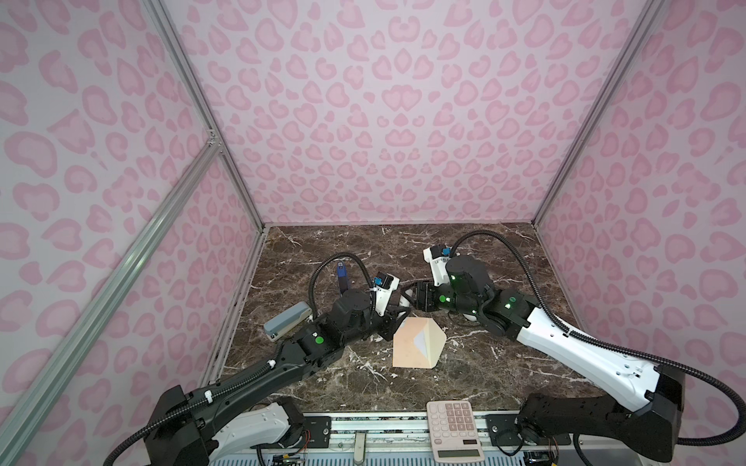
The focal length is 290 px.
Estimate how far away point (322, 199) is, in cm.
117.4
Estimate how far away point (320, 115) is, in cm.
92.2
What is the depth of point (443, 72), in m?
0.841
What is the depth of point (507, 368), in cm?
85.2
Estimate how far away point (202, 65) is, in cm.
80.8
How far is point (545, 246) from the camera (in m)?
1.209
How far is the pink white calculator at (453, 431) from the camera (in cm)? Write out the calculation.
Endpoints: (430, 434), (476, 428)
Real span: about 11.8 cm
Span in pixels = sqrt((476 - 430)^2 + (434 - 428)^2) = 46 px
Depth = focal length * real span / span in pixels = 290 * 11.8 / 46 = 74.4 cm
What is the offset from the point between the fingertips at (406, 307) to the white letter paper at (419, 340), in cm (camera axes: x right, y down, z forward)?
5.4, 13.9, 17.8
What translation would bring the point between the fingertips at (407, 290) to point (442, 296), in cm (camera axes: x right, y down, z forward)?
6.5, -0.2, -10.7
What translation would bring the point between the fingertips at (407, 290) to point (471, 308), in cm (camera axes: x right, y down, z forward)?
11.2, 1.3, -15.7
